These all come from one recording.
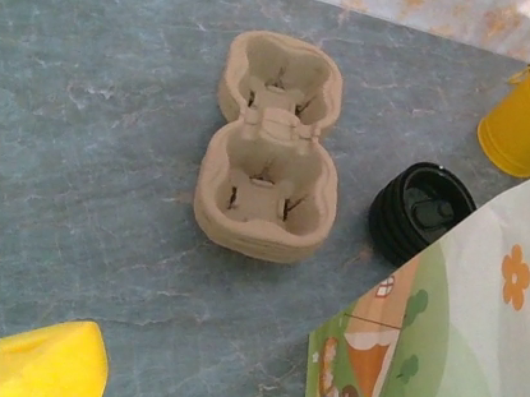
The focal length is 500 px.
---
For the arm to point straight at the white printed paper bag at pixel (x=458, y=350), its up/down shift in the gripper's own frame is 3.9 in down.
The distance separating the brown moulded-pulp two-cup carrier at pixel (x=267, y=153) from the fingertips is 12.8 in.
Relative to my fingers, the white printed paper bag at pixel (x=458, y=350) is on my right.
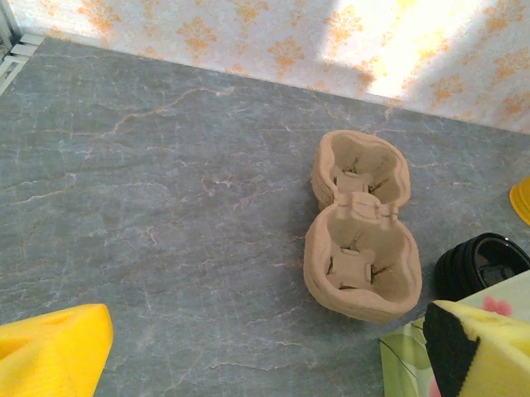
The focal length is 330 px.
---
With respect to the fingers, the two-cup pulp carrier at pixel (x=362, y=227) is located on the right.
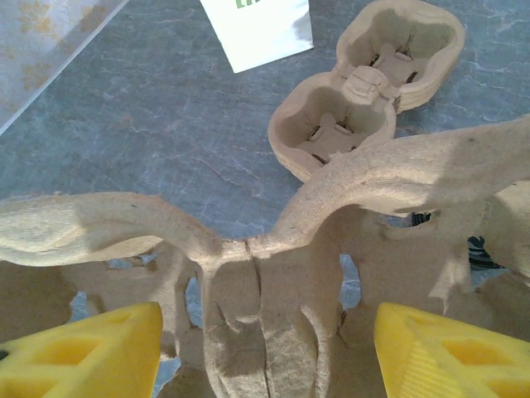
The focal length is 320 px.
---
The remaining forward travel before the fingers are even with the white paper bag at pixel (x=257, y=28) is 13.6 in.
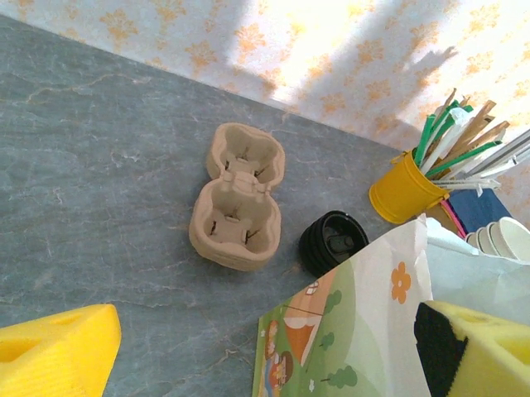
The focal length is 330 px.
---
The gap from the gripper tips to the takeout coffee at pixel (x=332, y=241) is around 14.7 in.
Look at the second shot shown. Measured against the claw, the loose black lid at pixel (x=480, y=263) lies right.
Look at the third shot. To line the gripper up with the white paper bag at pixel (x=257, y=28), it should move 0.5 in left and 3.3 in up.
